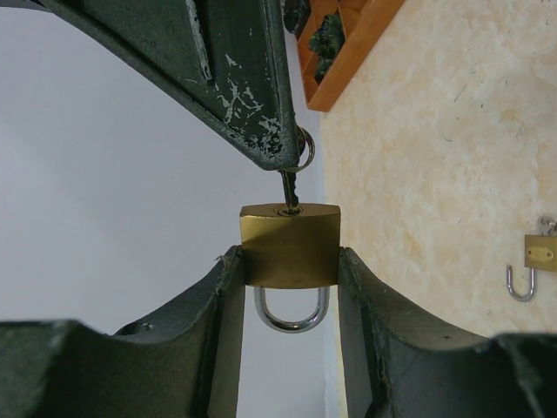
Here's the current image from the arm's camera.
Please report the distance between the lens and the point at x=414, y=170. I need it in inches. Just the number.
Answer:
20.2
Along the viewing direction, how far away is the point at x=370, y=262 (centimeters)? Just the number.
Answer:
60.8
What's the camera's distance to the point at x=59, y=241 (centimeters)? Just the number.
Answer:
62.9
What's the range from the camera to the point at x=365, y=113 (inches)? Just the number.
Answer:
25.2
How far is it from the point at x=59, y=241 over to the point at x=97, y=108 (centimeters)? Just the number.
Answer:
24.4
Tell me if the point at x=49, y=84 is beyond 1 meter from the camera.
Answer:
no
